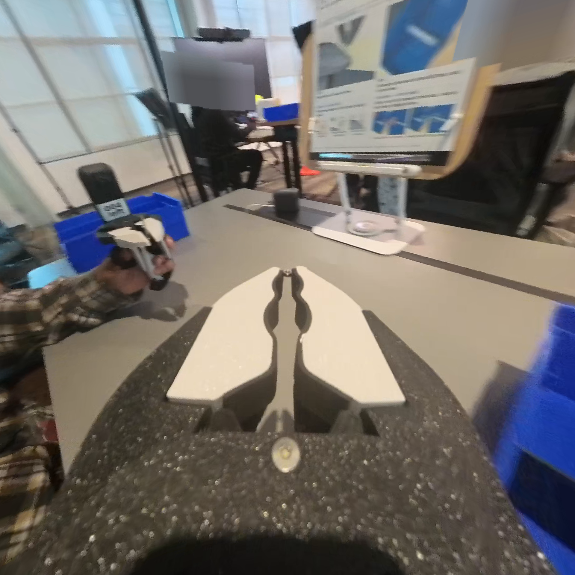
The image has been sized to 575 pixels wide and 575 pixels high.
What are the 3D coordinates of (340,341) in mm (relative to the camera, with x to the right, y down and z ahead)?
(18, 18, 81)

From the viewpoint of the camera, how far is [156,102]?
5.644 ft

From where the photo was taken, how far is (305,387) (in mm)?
70

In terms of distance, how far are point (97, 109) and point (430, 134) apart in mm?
5508

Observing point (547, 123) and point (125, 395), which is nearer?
point (125, 395)

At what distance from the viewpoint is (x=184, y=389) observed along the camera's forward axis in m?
0.065

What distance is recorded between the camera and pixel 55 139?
368.8 centimetres

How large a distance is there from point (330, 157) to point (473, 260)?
0.347 metres

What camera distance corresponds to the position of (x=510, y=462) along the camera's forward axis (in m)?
0.141

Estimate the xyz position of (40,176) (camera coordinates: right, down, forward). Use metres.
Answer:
(-3.698, -1.659, 3.617)

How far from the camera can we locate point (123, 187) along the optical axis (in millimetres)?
4449

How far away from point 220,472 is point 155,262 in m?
0.414

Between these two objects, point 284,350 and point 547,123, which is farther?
point 547,123

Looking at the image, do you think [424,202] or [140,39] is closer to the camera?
[424,202]

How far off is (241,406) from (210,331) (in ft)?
0.092

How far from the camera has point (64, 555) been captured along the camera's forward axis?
0.037m

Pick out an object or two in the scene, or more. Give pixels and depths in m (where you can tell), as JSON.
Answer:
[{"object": "small dark box", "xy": [286, 200], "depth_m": 0.742}, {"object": "small silver nut", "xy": [287, 273]}, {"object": "white stand", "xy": [367, 230], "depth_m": 0.574}]

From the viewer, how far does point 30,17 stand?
3166 mm
